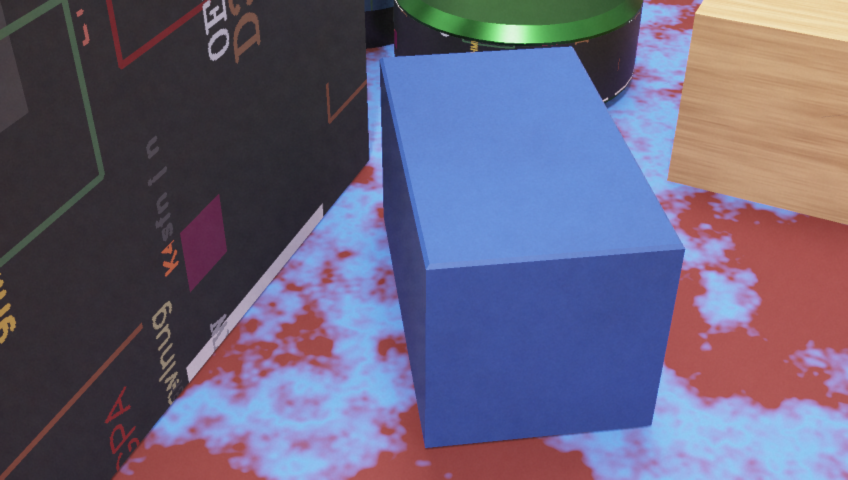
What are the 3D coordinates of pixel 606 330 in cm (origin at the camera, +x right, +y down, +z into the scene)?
(3.8, 1.9, 21.4)

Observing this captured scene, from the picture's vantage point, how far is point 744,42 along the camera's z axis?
28.2 centimetres

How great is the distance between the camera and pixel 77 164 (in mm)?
186

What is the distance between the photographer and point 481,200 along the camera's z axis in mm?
216

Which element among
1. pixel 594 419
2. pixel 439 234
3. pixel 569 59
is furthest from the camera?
pixel 569 59

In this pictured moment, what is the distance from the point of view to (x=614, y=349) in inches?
8.58

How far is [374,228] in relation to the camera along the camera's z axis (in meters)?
0.29

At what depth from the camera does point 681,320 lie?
0.866ft

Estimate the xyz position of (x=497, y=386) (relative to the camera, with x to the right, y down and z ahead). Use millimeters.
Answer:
(16, 31, 220)

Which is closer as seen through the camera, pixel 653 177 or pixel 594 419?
pixel 594 419

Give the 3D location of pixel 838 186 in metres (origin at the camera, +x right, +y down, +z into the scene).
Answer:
(0.117, -0.015, 0.292)

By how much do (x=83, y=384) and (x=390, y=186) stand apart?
0.312ft

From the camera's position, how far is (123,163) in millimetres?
200

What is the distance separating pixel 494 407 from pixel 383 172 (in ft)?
0.29

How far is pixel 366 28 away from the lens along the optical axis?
1.253 ft

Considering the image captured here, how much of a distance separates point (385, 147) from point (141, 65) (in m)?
0.09

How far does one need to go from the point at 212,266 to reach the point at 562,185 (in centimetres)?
8.4

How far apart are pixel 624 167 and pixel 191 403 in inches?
4.41

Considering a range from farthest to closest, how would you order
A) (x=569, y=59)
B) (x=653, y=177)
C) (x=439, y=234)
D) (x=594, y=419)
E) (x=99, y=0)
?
1. (x=653, y=177)
2. (x=569, y=59)
3. (x=594, y=419)
4. (x=439, y=234)
5. (x=99, y=0)

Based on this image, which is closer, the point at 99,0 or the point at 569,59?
the point at 99,0

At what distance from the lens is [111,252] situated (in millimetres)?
203

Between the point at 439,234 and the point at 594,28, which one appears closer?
the point at 439,234

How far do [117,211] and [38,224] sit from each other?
0.075ft
